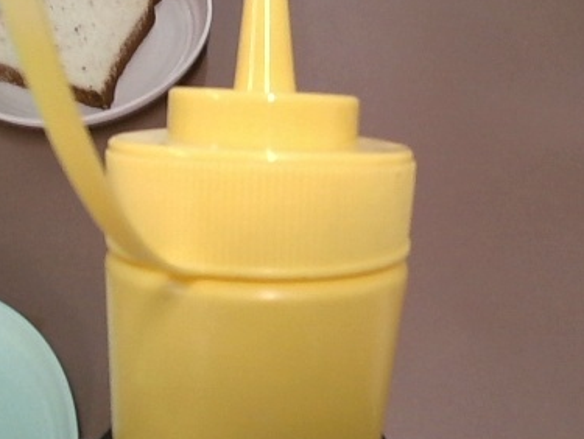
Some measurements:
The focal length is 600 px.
Operator: quick check: pixel (581,358) or pixel (58,139) closer to cam?
Robot: Comparing pixel (581,358) and pixel (58,139), the smaller distance from the camera belongs to pixel (58,139).
Operator: Seen from the camera, which is farther off, pixel (580,123) or pixel (83,324)?
Robot: When pixel (580,123) and pixel (83,324) are compared by camera distance, the farther is pixel (580,123).
Operator: From the camera, how far is pixel (7,399)?
Robot: The distance between the camera and pixel (7,399) comes out to 31.6cm.
Operator: How far back from the lens is pixel (533,252)?
Robot: Seen from the camera, pixel (533,252) lies at a depth of 37.9cm.
Operator: Looking at this photo, what's the depth of pixel (87,41)?
Robot: Pixel (87,41) is at a depth of 42.1cm.
Operator: Please compute the straight-line distance between pixel (7,399) and pixel (581,358).
Robot: The segment joining pixel (7,399) and pixel (581,358) has a length of 31.8cm.
Operator: Roughly how far is pixel (58,139) from pixel (580,123) in the actual scene?
Robot: Pixel (580,123) lies at a distance from pixel (58,139) of about 42.7cm.
